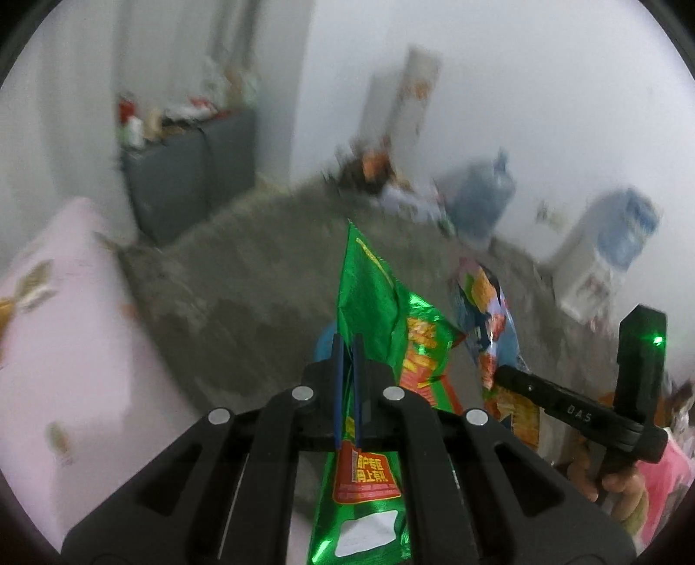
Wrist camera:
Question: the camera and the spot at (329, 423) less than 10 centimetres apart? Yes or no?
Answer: Yes

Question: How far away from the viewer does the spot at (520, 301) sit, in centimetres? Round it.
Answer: 107 centimetres

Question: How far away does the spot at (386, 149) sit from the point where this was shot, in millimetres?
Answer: 1252 millimetres

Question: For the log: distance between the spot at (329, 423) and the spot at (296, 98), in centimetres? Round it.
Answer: 117 centimetres

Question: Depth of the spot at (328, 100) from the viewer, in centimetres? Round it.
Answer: 107 centimetres

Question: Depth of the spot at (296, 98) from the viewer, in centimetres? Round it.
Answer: 92 centimetres

